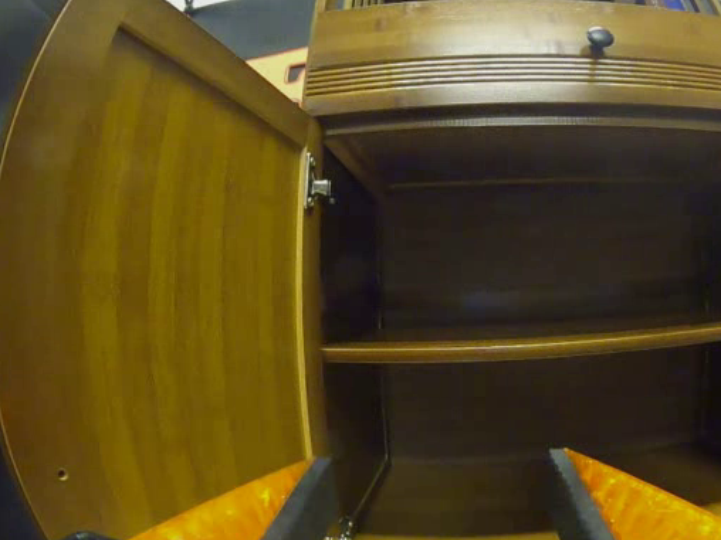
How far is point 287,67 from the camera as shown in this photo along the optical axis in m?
0.94

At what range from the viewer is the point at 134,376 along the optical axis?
18.5cm

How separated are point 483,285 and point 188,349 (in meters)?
0.56

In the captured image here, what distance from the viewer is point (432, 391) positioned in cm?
71.9

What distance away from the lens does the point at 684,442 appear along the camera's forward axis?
1.956 feet

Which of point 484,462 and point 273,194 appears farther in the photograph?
point 484,462

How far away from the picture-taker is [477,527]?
0.46 metres

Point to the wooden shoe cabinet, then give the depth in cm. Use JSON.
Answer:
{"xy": [561, 71], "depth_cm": 34.6}

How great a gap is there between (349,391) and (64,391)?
0.40 metres

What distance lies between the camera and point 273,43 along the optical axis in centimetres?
98.4

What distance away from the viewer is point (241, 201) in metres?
0.28

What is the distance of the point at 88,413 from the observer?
0.15 metres

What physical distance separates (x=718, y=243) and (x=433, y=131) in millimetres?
534

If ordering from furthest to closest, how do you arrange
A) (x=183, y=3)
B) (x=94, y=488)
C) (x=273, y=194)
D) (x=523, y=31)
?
(x=183, y=3)
(x=523, y=31)
(x=273, y=194)
(x=94, y=488)

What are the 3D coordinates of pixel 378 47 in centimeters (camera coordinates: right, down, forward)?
(0.9, -24.5, 39.3)

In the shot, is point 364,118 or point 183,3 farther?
point 183,3

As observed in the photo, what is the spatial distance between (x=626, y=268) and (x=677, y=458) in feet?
1.25

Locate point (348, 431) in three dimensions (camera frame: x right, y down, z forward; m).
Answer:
(-0.020, 0.213, 0.498)
